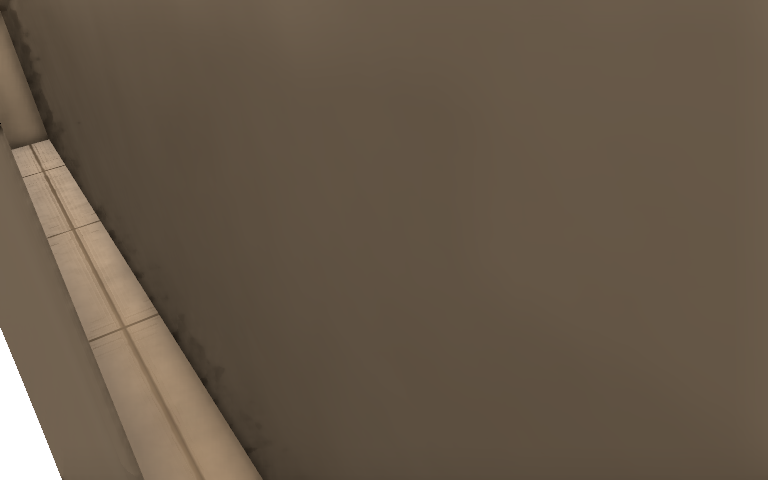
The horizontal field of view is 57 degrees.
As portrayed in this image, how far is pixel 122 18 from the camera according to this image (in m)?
0.500

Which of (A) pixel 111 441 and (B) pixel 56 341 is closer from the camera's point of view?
(B) pixel 56 341

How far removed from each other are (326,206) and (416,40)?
110 mm

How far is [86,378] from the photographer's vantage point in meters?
0.079

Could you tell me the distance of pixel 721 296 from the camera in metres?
0.126

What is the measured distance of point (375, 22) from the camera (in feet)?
0.647

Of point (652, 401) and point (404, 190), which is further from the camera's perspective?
point (404, 190)

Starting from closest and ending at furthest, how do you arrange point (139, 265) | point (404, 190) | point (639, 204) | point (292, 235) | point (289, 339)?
point (639, 204)
point (404, 190)
point (292, 235)
point (289, 339)
point (139, 265)

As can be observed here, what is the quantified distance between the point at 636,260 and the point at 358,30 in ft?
0.359

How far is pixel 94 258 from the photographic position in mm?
1229

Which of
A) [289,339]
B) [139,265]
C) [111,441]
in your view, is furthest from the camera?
[139,265]

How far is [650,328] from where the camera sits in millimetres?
145

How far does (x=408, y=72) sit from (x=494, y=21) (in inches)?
1.65

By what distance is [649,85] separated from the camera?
0.123 meters

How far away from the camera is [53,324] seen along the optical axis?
50 mm

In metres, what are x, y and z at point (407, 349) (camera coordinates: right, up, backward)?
(0.009, -0.040, -0.261)

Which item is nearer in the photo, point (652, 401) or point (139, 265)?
point (652, 401)

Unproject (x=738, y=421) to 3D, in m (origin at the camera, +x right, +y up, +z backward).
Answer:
(0.067, -0.034, -0.133)

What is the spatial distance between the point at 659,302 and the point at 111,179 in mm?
904

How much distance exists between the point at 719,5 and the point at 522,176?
6.4cm

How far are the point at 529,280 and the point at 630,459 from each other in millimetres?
48

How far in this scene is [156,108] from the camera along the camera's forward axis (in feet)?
1.667

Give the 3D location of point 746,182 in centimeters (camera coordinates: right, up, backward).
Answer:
(5.8, 0.9, -11.4)
